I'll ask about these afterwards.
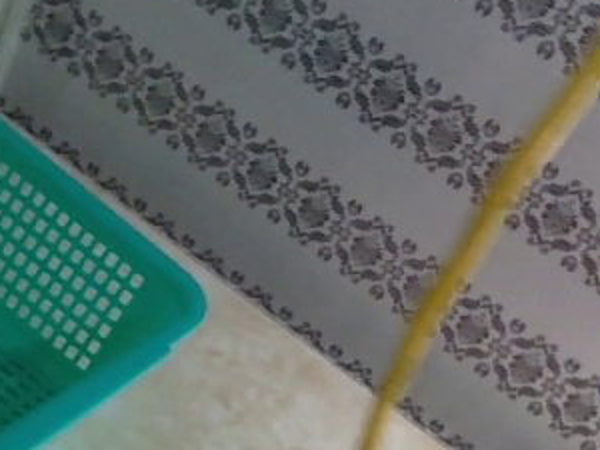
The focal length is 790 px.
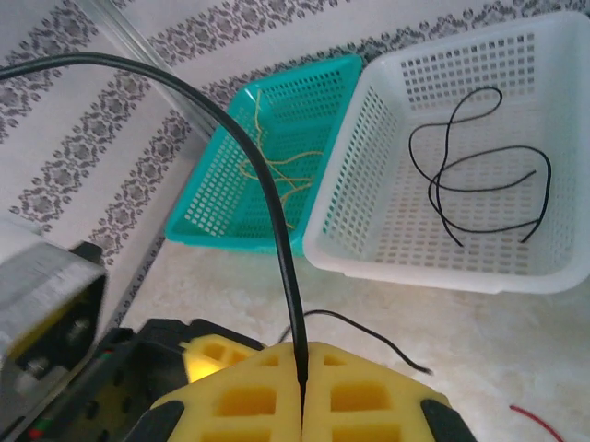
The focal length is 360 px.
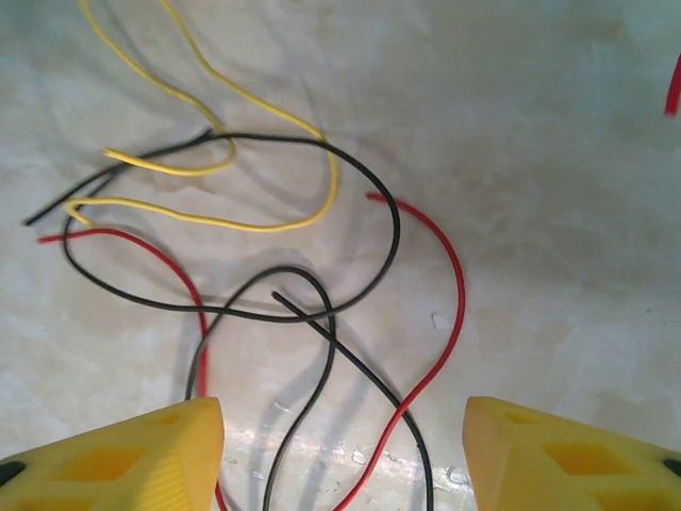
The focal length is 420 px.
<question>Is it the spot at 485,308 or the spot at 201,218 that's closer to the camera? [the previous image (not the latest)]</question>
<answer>the spot at 485,308</answer>
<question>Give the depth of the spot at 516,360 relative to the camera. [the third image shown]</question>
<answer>~19.2 cm</answer>
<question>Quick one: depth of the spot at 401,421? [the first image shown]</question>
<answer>~66.4 cm</answer>
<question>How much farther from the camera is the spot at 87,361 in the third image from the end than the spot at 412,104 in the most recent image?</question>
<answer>32.6 cm</answer>
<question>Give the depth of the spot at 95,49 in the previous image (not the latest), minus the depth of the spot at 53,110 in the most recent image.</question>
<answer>43.9 cm</answer>
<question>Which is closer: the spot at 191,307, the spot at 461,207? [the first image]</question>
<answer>the spot at 191,307</answer>
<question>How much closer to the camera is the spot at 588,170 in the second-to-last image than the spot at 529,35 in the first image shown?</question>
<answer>29.6 cm</answer>
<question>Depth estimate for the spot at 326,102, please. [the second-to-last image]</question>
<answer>~64.7 cm</answer>
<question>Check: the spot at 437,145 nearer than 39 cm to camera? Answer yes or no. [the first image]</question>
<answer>no</answer>
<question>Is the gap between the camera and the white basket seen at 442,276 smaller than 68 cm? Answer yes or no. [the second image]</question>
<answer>yes</answer>
